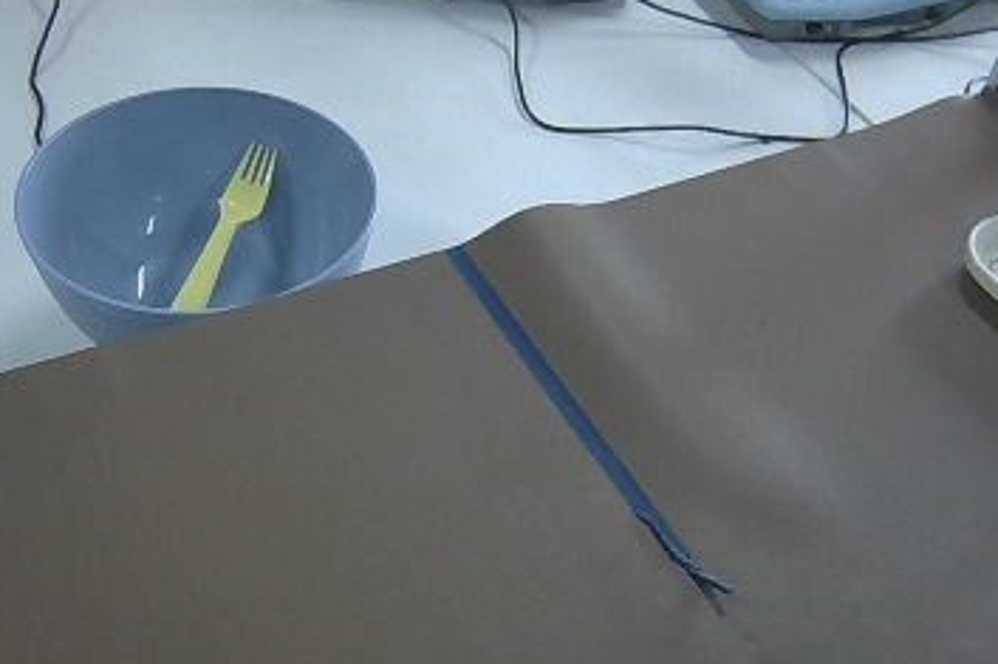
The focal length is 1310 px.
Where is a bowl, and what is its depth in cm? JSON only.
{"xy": [122, 187], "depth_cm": 76.0}
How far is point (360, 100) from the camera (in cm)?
93.2
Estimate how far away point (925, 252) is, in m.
0.70
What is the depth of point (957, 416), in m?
0.63
